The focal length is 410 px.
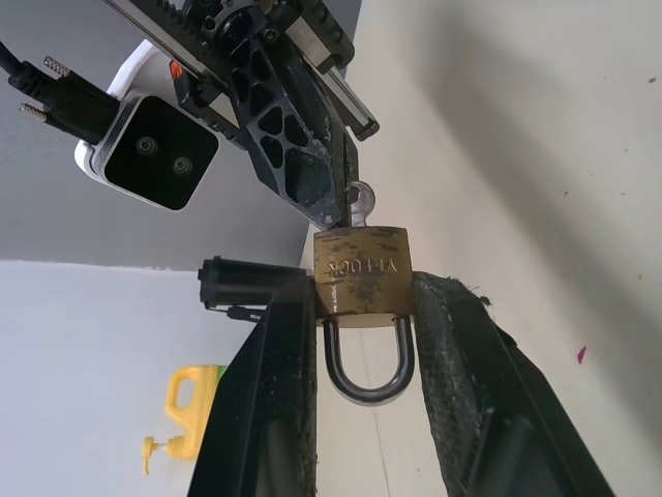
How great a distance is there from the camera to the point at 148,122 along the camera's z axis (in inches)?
6.33

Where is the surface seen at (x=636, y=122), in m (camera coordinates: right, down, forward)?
(0.097, -0.041, 0.128)

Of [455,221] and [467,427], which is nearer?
[467,427]

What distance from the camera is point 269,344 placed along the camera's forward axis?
2.83 inches

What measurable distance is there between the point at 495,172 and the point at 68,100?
0.185m

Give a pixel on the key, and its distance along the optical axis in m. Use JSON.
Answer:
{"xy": [357, 203], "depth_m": 0.116}

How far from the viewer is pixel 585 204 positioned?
5.72 inches

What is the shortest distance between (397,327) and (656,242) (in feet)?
0.277

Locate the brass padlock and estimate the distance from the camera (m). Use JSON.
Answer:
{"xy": [361, 271], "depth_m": 0.097}

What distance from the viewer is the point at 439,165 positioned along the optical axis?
26.5 centimetres

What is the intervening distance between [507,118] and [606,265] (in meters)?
0.093

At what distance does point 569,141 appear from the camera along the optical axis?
15.5 centimetres

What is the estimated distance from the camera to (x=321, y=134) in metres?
0.114

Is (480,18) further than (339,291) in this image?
Yes

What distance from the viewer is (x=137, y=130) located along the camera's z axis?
16.0 centimetres

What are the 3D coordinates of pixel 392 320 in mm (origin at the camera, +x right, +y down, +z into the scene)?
(15, 17, 101)

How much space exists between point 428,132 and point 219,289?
47.9 centimetres

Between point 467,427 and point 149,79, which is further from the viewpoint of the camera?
point 149,79

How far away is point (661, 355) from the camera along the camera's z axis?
11.5 cm
